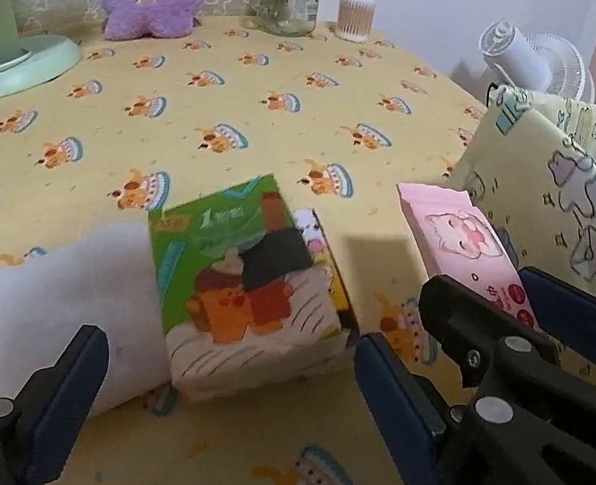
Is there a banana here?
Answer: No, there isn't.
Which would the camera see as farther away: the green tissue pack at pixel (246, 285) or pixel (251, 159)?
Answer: pixel (251, 159)
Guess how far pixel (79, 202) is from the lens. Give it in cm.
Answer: 19.7
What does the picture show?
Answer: A black gripper is over a yellow patterned cloth holding a green cartoon pack, a white cloth-like item, a pink packet and a patterned fabric container, with a white fan in the background.
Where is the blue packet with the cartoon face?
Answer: The packet with the cartoon face is pink, not blue, and it is on the right, between the gripper and the patterned fabric container.
